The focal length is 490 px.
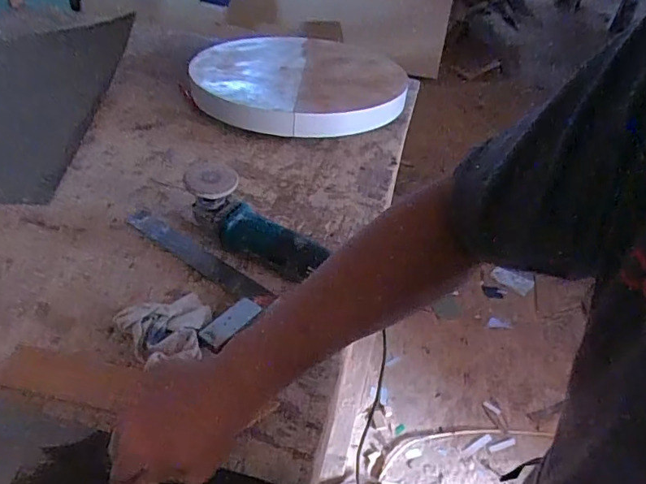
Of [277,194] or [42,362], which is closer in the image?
[42,362]

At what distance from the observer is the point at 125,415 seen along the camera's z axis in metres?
0.534

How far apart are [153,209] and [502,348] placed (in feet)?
4.336

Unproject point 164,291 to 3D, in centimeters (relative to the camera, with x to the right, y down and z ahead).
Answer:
(-22.3, 7.0, 68.9)

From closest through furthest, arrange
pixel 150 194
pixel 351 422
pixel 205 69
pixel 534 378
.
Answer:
1. pixel 150 194
2. pixel 205 69
3. pixel 351 422
4. pixel 534 378

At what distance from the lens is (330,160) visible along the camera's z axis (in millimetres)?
952

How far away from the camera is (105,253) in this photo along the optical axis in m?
0.735

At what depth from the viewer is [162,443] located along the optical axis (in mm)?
511

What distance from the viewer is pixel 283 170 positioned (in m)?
0.920

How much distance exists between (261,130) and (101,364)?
0.524 m

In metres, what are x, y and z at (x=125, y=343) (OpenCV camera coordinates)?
(-0.247, 0.128, 0.614)

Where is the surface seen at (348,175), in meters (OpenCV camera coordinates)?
(0.048, -0.127, 0.930)

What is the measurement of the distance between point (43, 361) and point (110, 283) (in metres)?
0.137

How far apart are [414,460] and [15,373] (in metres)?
1.070

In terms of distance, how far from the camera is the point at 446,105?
3.390 feet

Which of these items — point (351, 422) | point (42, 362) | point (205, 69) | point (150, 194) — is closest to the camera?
point (42, 362)

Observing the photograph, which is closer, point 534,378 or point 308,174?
point 308,174

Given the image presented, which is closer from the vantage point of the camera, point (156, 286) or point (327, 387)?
point (327, 387)

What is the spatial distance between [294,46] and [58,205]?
2.164 feet

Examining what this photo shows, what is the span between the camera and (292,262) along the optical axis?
715mm

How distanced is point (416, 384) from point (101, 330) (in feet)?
3.643

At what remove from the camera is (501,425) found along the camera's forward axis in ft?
4.760

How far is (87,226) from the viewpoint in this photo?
0.779 meters
